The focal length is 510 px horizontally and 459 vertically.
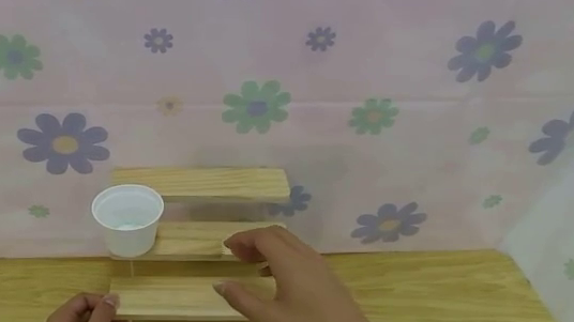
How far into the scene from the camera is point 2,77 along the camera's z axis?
1.511 ft

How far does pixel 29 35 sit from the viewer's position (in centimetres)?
44.2

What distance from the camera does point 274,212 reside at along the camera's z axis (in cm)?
67.3

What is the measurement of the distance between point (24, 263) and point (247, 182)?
0.351 m

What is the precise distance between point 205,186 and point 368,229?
26.3 centimetres

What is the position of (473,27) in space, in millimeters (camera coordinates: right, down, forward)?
(171, -139, 557)

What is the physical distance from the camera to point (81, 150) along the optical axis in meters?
0.540

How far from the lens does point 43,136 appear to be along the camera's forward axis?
1.693ft

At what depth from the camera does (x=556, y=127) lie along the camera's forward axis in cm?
67.8

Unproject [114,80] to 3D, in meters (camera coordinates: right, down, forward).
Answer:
(-0.168, -0.090, 0.493)

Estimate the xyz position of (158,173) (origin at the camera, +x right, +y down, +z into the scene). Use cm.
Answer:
(-14.6, 1.4, 57.8)

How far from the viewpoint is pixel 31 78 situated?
470 millimetres

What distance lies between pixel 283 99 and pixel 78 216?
11.83 inches

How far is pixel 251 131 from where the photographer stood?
574 mm

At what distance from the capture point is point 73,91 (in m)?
0.491
